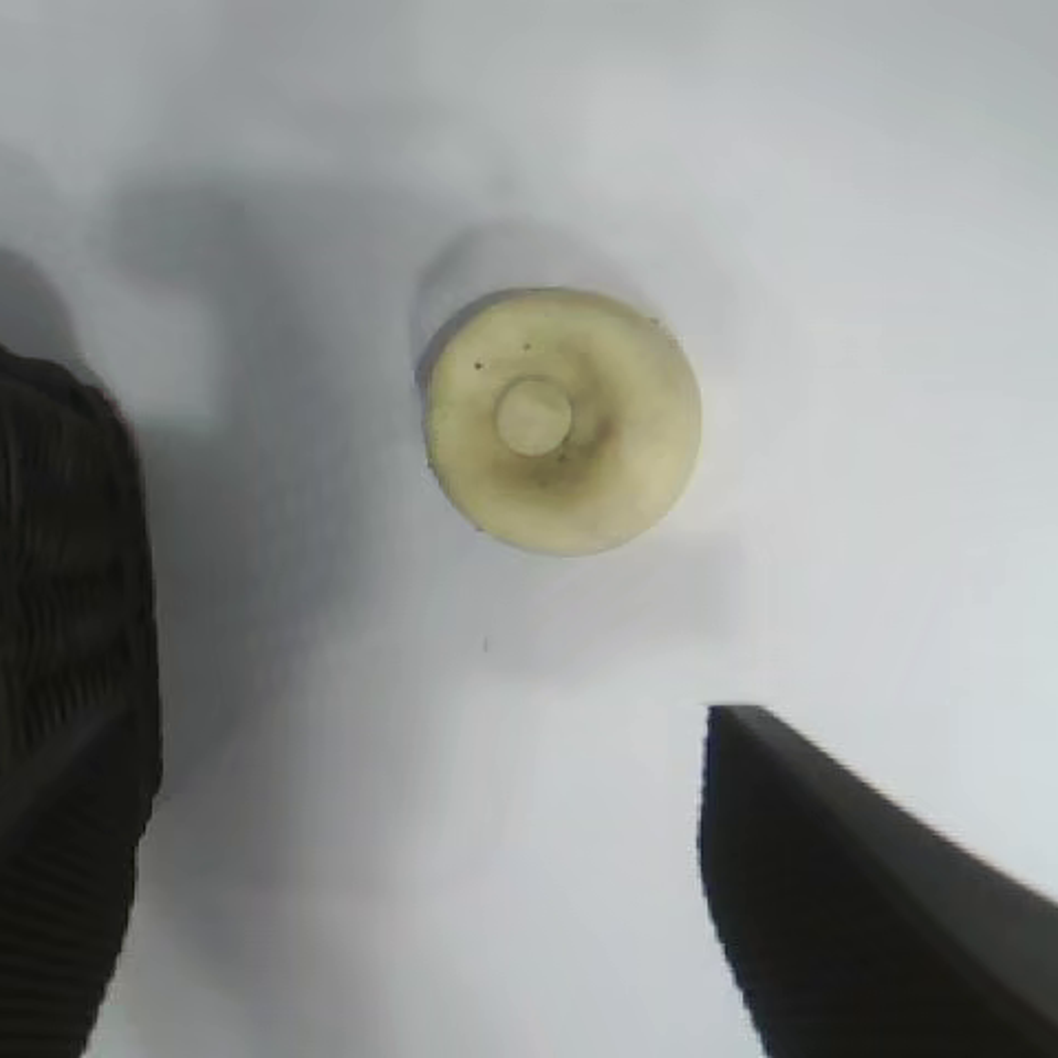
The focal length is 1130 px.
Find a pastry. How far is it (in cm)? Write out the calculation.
Pixel: (563, 422)
Edge pixels: (426, 422), (699, 422)
Apparent size = 699 − 426 = 273 px
Real size ≈ 6.1 cm
Distance = focal length × real size ÷ apparent size = 1130 × 6.1 ÷ 273 = 25.2 cm
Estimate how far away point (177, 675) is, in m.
0.32
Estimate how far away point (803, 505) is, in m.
0.26
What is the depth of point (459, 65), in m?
0.29
